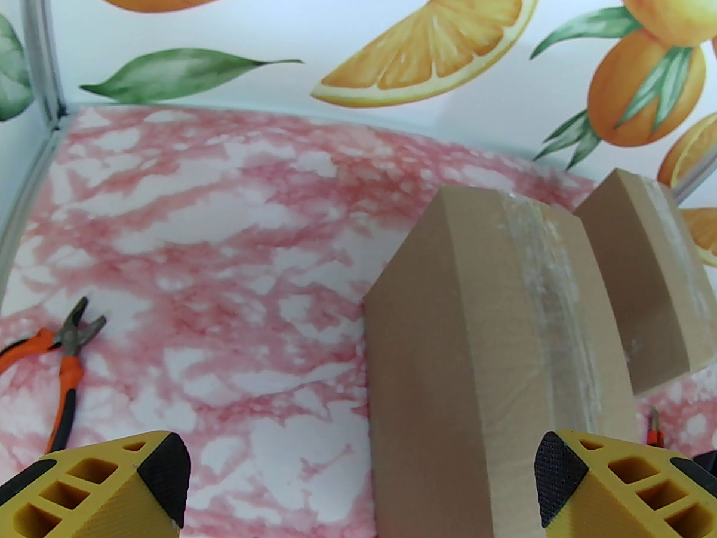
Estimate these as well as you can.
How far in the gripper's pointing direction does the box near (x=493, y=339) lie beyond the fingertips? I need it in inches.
3.7 in

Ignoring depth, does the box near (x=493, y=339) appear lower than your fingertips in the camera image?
No

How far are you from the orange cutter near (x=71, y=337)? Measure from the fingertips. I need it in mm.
296 mm

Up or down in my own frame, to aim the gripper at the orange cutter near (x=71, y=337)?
Down

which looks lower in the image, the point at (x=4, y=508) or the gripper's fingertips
The point at (x=4, y=508)

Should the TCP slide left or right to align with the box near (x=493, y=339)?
Right

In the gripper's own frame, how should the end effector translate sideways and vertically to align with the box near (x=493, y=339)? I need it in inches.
3.1 in to the right / 1.7 in down

